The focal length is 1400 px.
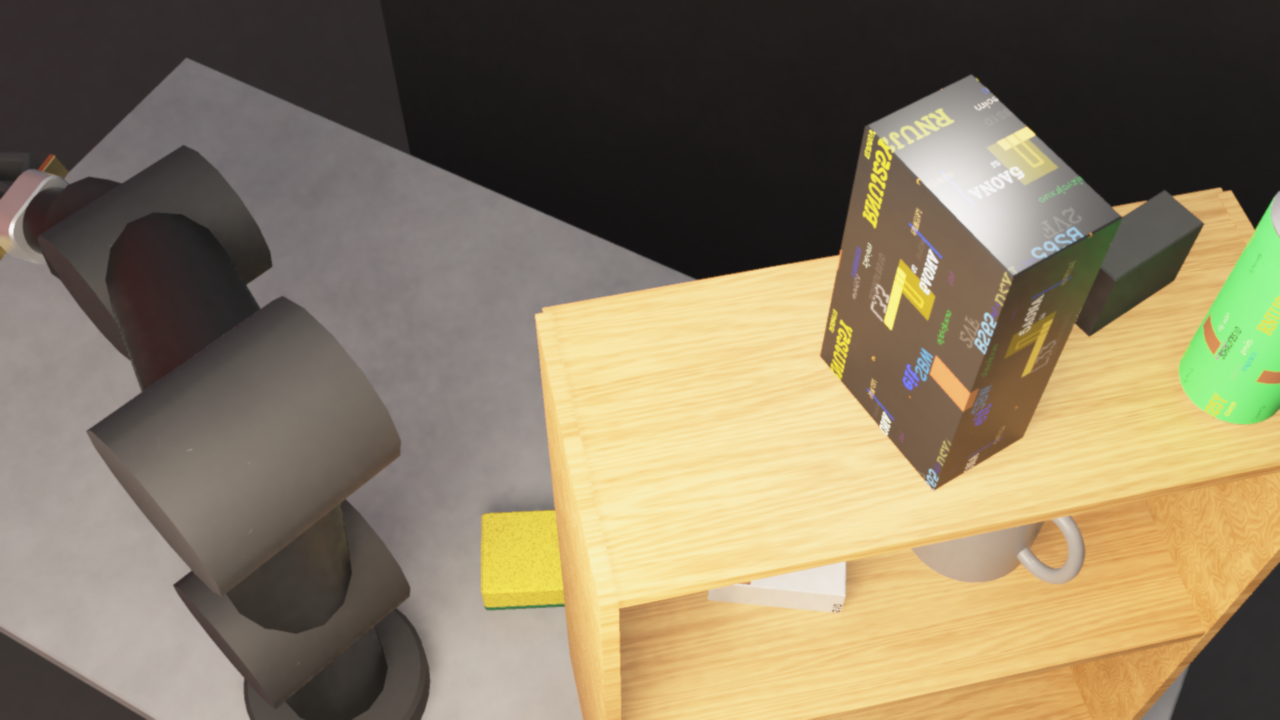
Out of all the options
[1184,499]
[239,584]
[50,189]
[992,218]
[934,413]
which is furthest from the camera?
[50,189]

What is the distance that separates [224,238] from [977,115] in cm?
57.6

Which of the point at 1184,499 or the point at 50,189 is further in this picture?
the point at 50,189

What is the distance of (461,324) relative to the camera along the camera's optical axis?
4.323ft

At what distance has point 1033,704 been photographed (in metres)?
1.105

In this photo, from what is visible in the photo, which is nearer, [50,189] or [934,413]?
[934,413]

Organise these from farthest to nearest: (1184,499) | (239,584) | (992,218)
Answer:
(1184,499) > (239,584) > (992,218)

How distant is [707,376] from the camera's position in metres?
0.719

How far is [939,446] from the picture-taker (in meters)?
0.654

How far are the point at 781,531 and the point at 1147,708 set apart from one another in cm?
48.3

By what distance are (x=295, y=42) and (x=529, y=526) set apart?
69.59 inches

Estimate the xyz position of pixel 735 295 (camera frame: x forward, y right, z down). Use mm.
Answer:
(747, 51, -34)

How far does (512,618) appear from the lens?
115.3 centimetres

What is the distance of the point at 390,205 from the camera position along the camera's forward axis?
139.8 cm

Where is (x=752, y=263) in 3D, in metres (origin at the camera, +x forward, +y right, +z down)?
(1.861, 0.150, -0.128)

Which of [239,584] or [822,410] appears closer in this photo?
[822,410]

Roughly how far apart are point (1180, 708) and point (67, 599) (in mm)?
1480

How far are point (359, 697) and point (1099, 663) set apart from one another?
560 millimetres

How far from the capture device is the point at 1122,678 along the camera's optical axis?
40.45 inches

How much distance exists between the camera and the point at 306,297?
1334 millimetres

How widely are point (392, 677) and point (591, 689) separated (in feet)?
0.884

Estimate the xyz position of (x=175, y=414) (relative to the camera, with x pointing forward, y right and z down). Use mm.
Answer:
(681, -226, 27)

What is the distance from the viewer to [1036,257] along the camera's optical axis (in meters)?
0.543
